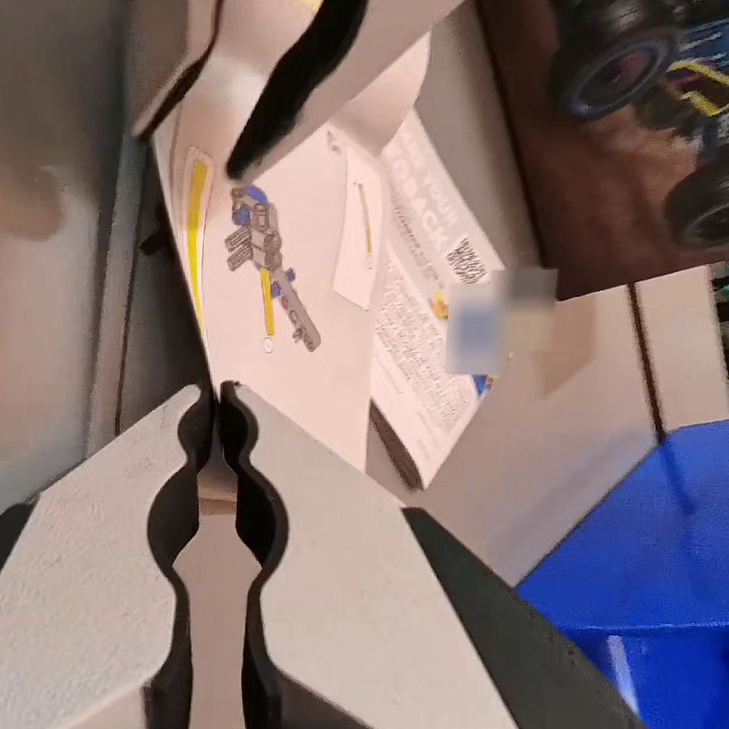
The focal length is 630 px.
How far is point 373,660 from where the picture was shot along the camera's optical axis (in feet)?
0.230

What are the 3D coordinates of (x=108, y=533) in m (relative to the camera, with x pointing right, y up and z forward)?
(-0.036, -0.024, 0.081)

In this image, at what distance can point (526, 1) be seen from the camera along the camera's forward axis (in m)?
0.331

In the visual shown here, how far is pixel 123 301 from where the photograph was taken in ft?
0.527

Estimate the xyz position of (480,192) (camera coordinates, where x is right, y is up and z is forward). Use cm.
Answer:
(4.5, 7.5, 32.2)

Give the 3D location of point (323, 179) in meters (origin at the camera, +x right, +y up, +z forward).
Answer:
(-0.019, 0.061, 0.225)

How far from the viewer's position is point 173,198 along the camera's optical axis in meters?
0.166

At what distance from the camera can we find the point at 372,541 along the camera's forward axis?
8.8 cm

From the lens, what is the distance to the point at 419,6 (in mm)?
140

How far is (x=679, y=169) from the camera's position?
319mm

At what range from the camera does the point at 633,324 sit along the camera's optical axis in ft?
1.501

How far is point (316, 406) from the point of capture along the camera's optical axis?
0.684ft
